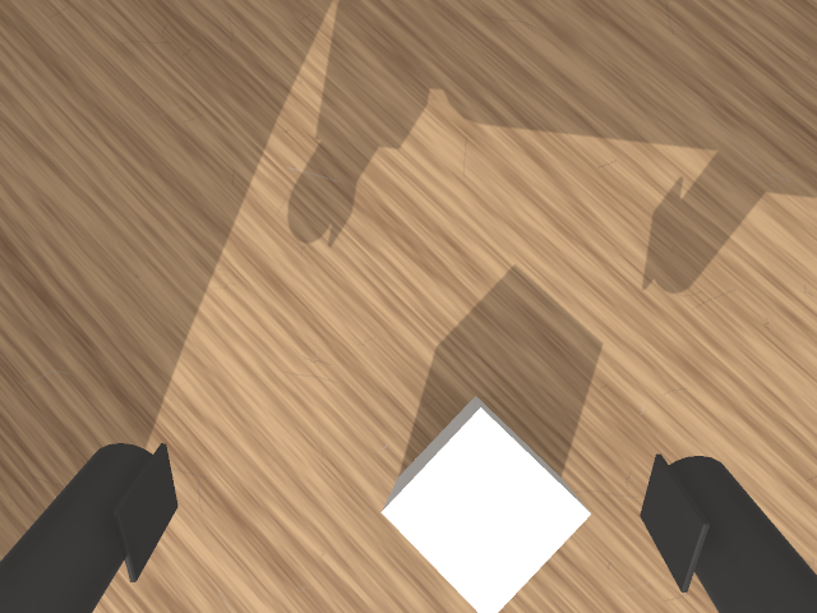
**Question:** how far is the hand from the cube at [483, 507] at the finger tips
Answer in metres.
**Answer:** 0.024 m

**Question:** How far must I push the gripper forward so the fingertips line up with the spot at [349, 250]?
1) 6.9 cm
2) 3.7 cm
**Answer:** 1

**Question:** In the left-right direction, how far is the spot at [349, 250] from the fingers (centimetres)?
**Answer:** left 1.8 cm

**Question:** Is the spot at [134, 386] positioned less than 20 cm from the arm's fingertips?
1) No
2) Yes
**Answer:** 2

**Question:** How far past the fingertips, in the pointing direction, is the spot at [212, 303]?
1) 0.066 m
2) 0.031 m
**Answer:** 1

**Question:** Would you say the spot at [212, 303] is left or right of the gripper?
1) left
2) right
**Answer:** 1

